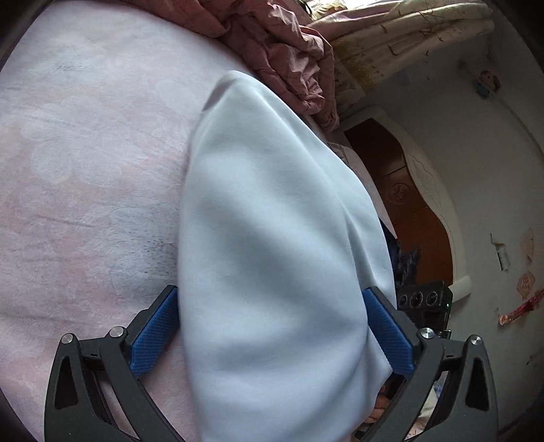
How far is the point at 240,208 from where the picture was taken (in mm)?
99

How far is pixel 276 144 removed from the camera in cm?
11.8

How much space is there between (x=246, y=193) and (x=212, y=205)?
0.059ft

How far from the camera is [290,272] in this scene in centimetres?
9.3

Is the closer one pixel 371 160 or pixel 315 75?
pixel 315 75

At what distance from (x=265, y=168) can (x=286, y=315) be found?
77mm

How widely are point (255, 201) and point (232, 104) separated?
0.08 metres

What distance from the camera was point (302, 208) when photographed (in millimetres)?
108

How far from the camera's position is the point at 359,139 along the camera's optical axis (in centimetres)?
134.4

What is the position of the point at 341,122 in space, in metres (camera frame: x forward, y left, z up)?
(1.456, -0.568, 0.833)

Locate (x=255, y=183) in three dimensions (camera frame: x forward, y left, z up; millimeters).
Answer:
(107, 8, 23)

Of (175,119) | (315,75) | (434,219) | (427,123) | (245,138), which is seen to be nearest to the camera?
(245,138)

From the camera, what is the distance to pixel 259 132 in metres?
0.12

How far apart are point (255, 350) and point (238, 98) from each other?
0.16 m

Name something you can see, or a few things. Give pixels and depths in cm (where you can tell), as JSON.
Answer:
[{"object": "pale pink sheet", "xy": [85, 163]}, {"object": "light blue garment", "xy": [272, 238], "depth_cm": 9.6}]

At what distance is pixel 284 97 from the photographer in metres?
0.54

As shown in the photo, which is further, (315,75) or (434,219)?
(434,219)

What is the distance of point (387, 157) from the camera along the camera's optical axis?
1208mm
